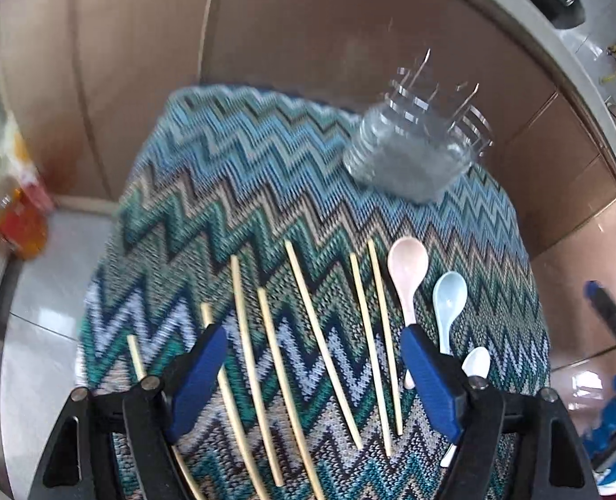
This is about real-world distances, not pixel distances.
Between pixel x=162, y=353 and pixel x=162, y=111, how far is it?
41.3 cm
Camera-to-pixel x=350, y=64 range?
32.9 cm
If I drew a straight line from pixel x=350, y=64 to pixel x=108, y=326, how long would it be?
42.7 cm
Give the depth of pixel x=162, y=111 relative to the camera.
38.8 cm
